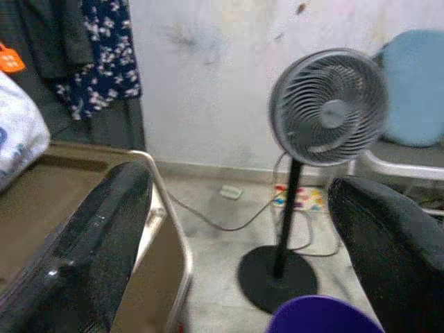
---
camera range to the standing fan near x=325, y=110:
60.2 centimeters
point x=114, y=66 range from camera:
101.3 centimeters
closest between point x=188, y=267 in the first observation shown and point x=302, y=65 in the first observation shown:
point x=188, y=267 in the first observation shown
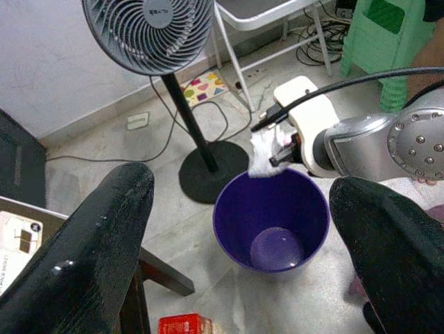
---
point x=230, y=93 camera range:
128.4 centimeters
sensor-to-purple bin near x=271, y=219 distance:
88.4 centimeters
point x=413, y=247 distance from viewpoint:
6.3 centimeters
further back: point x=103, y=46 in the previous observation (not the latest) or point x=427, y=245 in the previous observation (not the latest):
point x=103, y=46 in the previous observation (not the latest)
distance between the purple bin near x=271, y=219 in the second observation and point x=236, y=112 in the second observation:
52.7 centimeters
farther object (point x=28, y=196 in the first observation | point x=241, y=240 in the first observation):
point x=241, y=240 in the first observation
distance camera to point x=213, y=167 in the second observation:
103.1 centimeters
